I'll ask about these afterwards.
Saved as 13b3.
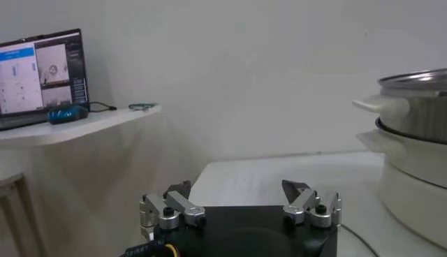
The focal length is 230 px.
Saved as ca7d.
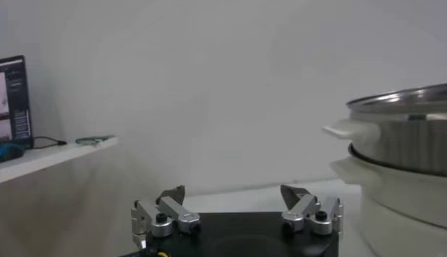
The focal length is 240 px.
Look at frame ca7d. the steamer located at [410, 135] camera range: 10.0 inches
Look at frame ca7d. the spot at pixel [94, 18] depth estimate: 27.1 inches
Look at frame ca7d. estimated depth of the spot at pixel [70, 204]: 29.9 inches
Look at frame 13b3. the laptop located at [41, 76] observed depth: 29.1 inches
